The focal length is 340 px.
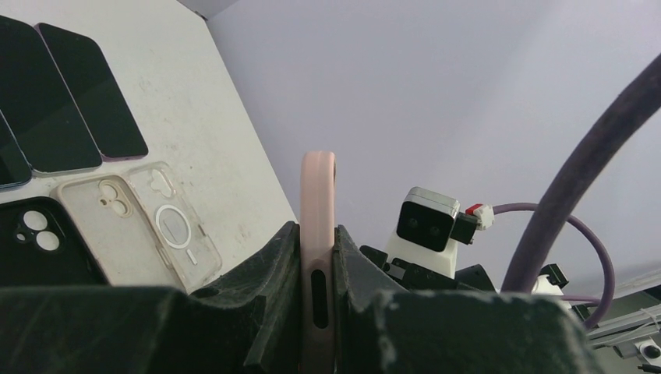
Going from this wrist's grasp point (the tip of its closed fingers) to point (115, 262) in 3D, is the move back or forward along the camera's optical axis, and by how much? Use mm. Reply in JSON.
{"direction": "forward", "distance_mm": 149}

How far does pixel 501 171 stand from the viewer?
2.520 ft

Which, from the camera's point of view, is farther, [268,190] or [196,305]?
[268,190]

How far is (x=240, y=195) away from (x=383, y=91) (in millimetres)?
419

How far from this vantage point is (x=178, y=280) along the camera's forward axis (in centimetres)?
36.2

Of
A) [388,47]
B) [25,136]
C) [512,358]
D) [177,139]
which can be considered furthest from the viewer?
[388,47]

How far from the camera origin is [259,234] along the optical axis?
1.928ft

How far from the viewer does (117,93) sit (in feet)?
1.27

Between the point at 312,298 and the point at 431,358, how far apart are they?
78 mm

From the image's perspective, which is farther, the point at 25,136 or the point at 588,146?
the point at 25,136

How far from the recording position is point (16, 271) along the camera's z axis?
22.6 centimetres

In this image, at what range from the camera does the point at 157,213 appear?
37.7 cm

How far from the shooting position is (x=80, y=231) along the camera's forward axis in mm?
272

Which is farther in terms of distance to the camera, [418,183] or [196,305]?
[418,183]

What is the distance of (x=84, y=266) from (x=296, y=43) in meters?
0.68

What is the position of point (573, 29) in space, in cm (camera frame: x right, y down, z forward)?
(52.6, -34.9, 71.7)

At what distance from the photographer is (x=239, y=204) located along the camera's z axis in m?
0.56

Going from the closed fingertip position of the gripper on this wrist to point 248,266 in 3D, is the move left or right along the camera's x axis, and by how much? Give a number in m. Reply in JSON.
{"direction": "left", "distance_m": 0.017}

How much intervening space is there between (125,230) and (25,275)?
97mm

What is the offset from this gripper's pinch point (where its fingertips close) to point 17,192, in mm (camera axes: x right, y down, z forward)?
(-228, -16, 101)

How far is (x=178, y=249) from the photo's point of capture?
383 millimetres

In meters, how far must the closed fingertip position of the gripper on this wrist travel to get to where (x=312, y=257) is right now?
0.04

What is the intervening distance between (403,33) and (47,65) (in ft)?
2.19

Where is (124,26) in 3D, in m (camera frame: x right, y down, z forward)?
(-0.287, -0.232, 0.469)

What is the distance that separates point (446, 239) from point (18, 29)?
41.6 cm

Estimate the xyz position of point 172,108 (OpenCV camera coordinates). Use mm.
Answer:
(-232, -123, 498)

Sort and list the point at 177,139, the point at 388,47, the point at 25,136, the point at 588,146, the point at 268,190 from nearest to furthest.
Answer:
the point at 588,146 < the point at 25,136 < the point at 177,139 < the point at 268,190 < the point at 388,47
